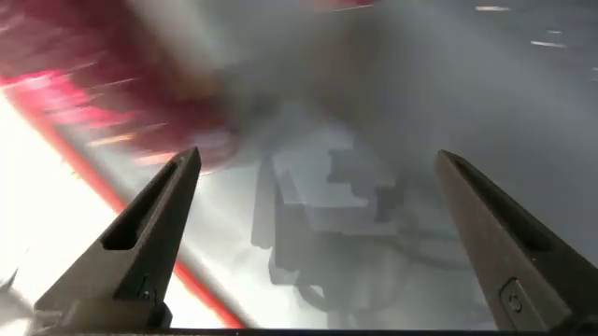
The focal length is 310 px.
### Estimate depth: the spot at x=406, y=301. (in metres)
0.220 metres.

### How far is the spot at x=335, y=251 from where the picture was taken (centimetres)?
22.8 centimetres.

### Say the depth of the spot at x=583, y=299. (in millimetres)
63 millimetres.

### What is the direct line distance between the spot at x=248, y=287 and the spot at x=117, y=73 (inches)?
8.3 inches.

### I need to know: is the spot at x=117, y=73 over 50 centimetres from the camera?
No.

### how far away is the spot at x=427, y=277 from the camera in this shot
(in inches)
8.9 inches.

